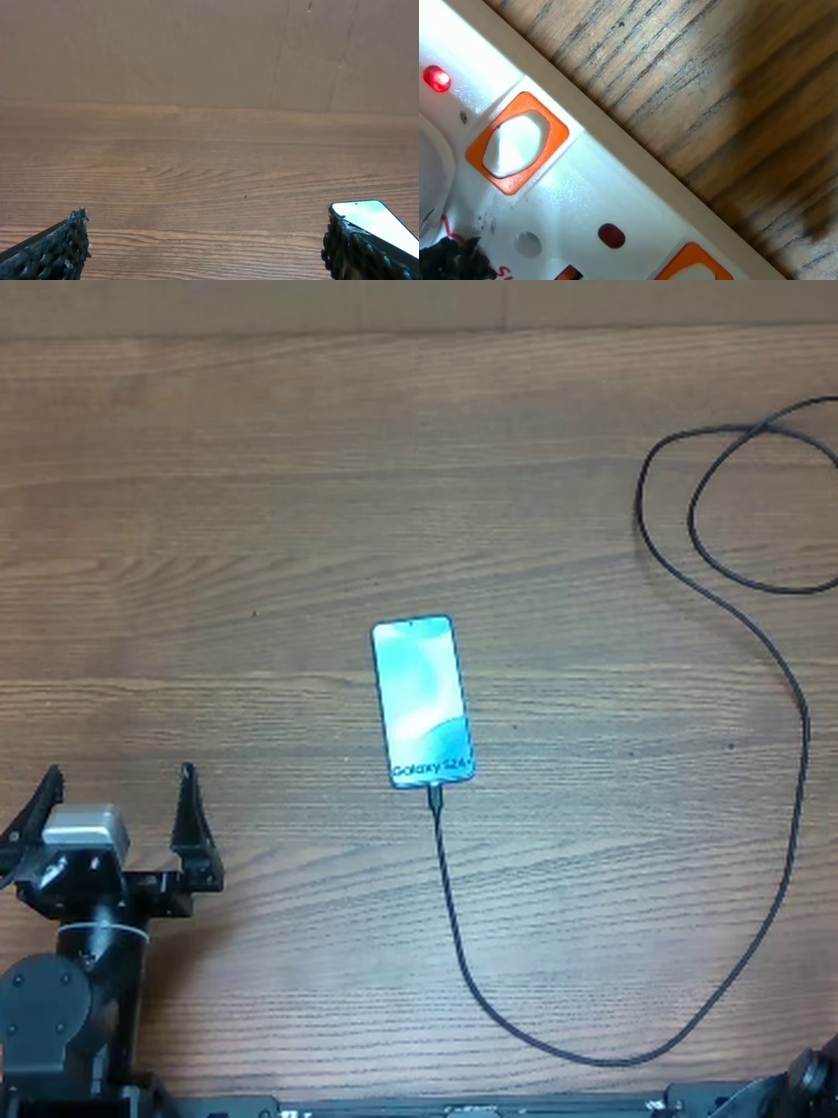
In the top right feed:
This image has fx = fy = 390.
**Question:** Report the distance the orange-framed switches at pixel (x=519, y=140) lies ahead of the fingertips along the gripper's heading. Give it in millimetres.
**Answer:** 8 mm.

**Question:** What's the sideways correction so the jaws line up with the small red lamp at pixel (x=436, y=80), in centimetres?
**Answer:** 5.2 cm left.

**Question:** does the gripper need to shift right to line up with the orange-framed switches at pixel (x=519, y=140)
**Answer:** No.

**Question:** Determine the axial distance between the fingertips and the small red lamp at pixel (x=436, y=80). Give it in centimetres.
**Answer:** 1.2 cm.

